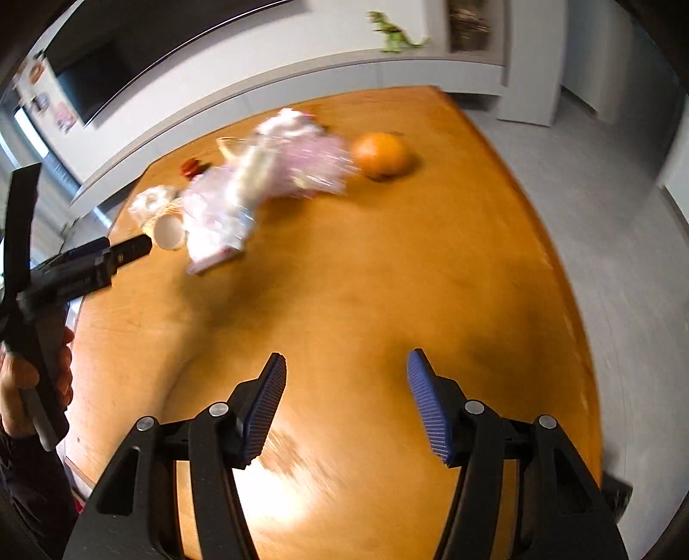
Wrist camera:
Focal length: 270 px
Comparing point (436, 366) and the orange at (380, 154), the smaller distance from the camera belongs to point (436, 366).
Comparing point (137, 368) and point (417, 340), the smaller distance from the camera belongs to point (417, 340).
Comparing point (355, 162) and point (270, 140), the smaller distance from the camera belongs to point (355, 162).
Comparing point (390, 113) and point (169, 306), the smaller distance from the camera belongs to point (169, 306).
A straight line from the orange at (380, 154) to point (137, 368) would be 356 millimeters long.
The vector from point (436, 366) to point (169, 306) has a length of 280 millimeters.
